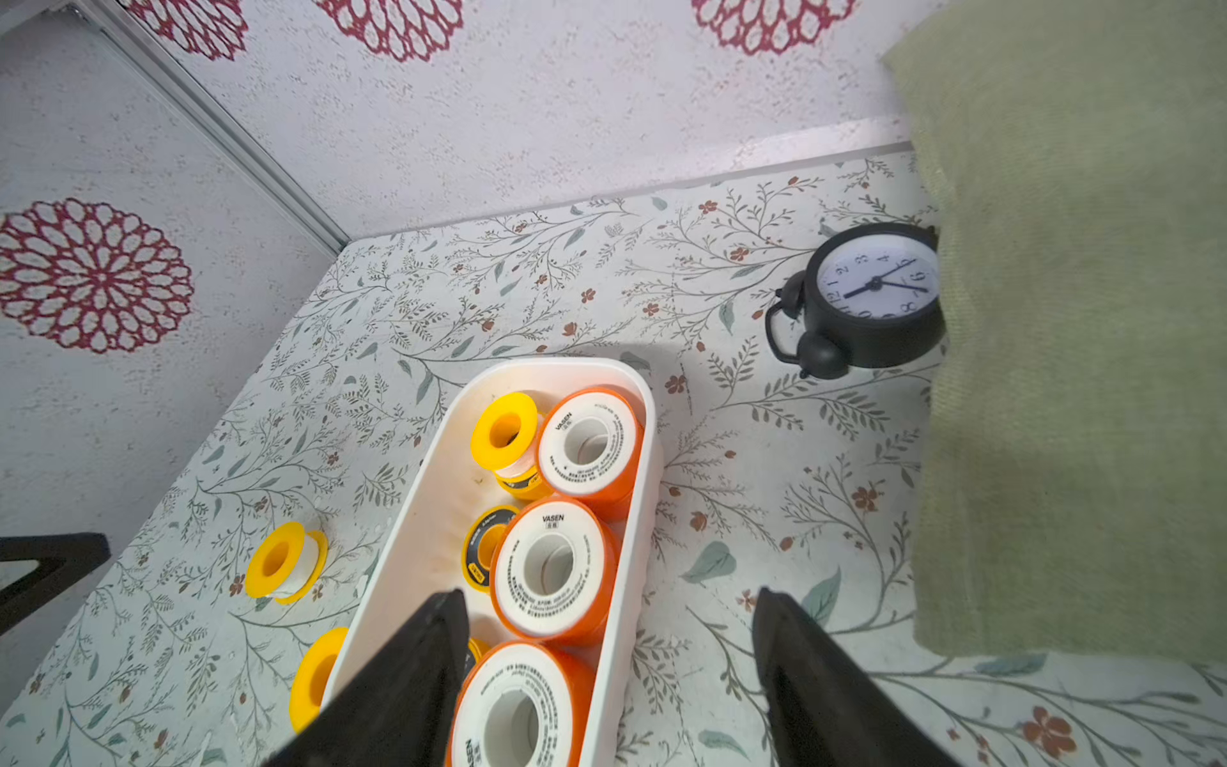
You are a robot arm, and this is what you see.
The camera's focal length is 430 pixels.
If a laser dot intended for the orange spool at (556, 555) fell on the yellow sealing tape spool at (275, 560), would the dot be off to the left or right of where it should be?
A: left
B: right
A
Assuming the lens faces south, is the clock at (866, 289) west or east of the orange spool at (556, 555)?
A: west
B: east
A
To get the clock at (866, 289) more centred, should the arm rotate the camera a bit right?
A: yes
B: no
A
To fix the centring error on the yellow sealing tape spool at (275, 560), should the camera be rotated left or right?
A: left
B: right
A
If you cropped rows off the top of the photo one at a time, which of the clock at (866, 289) or the yellow sealing tape spool at (275, 560) would disappear first?
A: the yellow sealing tape spool
B: the clock
B
If this photo were flipped upside down, would the clock at (866, 289) appear below the yellow sealing tape spool at (275, 560)?
A: no
B: yes
B
